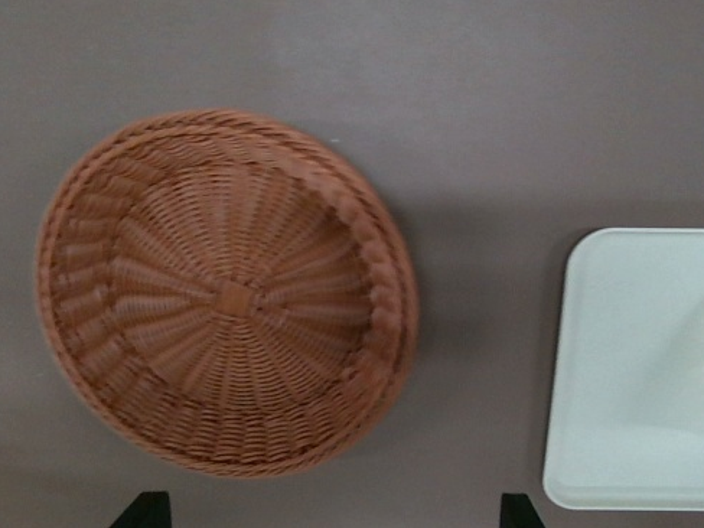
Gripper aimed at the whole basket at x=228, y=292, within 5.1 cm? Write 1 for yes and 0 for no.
0
